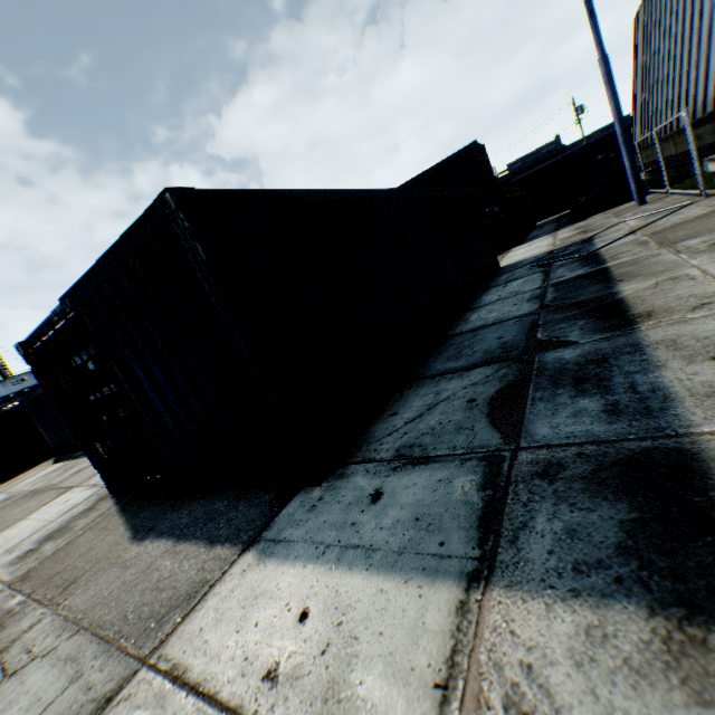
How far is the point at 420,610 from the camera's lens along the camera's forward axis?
1.86m

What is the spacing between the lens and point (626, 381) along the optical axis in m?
3.01

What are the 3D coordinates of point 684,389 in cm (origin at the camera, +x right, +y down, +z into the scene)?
(238, 23, 261)

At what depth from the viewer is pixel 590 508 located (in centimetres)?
200

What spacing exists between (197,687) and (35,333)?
5.89m

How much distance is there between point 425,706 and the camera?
4.79ft

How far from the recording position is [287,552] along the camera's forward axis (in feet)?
9.13

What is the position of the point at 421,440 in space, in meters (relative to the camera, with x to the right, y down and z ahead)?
(0.64, 0.82, 3.54)

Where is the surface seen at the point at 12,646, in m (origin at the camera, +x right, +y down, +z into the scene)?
(-3.07, 2.58, 3.19)

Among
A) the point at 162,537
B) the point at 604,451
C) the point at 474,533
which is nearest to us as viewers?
the point at 474,533

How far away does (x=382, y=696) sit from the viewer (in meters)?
1.56

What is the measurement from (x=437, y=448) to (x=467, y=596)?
151cm

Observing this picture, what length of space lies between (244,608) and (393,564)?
109cm

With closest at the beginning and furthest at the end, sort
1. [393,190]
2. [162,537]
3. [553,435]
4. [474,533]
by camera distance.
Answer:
[474,533] < [553,435] < [162,537] < [393,190]

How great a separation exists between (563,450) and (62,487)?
11572mm

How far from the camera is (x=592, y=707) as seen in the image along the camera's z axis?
49.2 inches

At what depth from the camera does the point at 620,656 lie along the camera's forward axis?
4.42 ft

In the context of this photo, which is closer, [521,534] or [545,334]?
[521,534]

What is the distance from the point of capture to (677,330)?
11.3 ft

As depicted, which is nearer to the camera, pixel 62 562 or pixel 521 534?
pixel 521 534

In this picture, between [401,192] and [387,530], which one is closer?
[387,530]

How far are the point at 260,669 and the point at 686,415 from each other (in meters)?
3.03

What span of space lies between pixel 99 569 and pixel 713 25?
2422 centimetres
